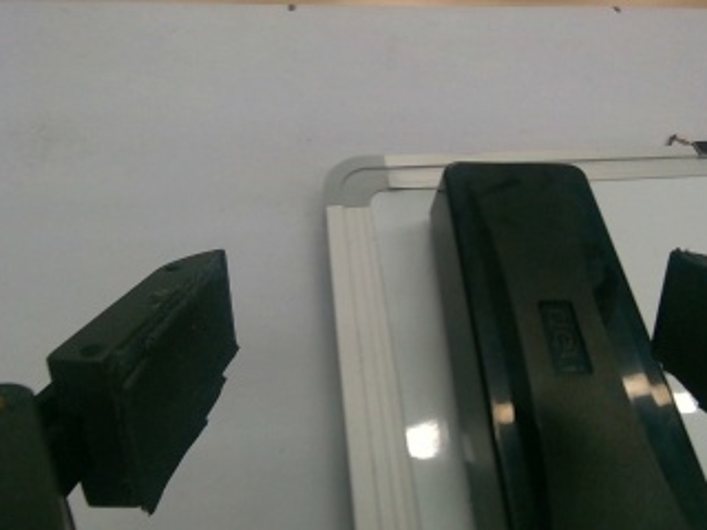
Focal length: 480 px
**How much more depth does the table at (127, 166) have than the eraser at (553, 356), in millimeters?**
82 millimeters

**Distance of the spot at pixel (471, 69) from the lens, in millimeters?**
246 millimeters

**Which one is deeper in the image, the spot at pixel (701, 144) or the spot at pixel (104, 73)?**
The spot at pixel (104, 73)

